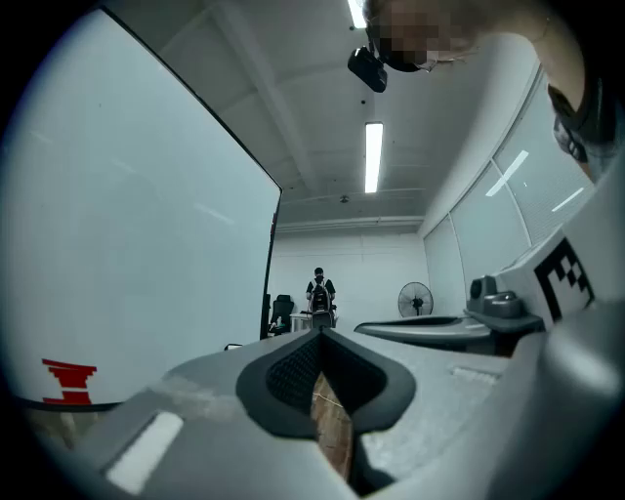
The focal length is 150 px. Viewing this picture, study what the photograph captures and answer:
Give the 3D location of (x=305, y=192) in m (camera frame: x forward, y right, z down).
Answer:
(3.559, -0.239, -1.475)

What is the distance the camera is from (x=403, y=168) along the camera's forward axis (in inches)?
95.49

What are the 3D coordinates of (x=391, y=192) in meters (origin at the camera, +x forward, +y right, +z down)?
(2.972, 1.716, -1.317)

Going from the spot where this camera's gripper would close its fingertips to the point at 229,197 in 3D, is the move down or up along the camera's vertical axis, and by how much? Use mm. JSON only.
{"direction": "up", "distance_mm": 256}

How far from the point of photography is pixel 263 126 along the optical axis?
79.80 inches

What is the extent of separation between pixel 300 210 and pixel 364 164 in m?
2.049

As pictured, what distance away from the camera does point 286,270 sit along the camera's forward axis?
3.796m

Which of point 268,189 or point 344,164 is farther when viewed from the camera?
point 344,164

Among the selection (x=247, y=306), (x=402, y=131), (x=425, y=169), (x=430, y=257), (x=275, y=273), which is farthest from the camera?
(x=275, y=273)

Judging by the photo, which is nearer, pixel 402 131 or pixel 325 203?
pixel 402 131

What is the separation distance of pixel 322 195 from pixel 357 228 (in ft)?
3.992

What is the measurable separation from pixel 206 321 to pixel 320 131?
2823 millimetres

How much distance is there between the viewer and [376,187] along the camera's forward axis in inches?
105.48

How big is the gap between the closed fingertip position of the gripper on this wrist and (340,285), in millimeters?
3362

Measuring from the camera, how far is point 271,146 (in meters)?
2.426

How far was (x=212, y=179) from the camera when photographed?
41.7cm

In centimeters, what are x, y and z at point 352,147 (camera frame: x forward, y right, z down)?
(227.2, 66.5, -184.7)

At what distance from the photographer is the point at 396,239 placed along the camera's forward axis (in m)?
3.339

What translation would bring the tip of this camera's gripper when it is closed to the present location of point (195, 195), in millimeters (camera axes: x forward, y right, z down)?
(260, -378, -227)

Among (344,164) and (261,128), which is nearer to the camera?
(261,128)

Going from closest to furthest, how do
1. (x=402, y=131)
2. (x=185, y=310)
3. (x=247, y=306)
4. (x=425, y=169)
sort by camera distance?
(x=185, y=310) → (x=247, y=306) → (x=402, y=131) → (x=425, y=169)

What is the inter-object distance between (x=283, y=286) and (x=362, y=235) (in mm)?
2381

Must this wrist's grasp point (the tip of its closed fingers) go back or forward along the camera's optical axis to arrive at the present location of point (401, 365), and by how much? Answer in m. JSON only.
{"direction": "back", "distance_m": 0.060}

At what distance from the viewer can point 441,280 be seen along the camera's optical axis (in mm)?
2451

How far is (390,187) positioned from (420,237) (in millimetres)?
1465

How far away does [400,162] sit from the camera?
2.322m

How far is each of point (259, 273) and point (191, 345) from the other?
15.13 inches
